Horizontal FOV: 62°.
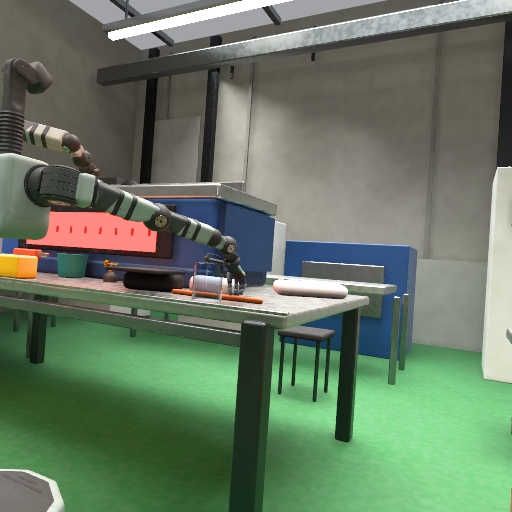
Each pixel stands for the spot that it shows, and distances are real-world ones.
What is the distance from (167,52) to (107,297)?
793.3cm

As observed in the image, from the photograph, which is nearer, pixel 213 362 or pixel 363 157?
pixel 213 362

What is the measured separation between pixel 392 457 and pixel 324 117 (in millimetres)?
5644

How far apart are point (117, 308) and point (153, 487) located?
15.604 ft

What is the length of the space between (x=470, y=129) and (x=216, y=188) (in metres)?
5.181

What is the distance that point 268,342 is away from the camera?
1355 mm

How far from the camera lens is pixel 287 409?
9.724 ft

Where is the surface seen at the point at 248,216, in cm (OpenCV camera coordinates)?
(-4.1, -21.6, 233.7)

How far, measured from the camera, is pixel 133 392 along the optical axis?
3.101 m

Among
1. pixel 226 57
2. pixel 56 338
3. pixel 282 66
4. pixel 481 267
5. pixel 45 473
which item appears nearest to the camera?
pixel 45 473

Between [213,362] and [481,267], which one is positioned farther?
[481,267]

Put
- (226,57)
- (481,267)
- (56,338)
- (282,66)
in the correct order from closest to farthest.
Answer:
(56,338)
(481,267)
(226,57)
(282,66)

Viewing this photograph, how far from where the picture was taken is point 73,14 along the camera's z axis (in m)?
7.175

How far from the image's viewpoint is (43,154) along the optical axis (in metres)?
6.823

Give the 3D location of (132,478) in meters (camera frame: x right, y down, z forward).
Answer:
(-0.554, 0.998, 1.920)

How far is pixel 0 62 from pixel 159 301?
6.361 meters

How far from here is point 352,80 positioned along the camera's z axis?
669.4cm

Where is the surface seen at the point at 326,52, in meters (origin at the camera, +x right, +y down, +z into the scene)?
(1.136, -3.280, 6.902)

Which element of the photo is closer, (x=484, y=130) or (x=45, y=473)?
(x=45, y=473)

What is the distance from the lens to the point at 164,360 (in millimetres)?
4100

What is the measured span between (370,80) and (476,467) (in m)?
5.779

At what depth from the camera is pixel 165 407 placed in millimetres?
2841

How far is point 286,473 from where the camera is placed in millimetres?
2062
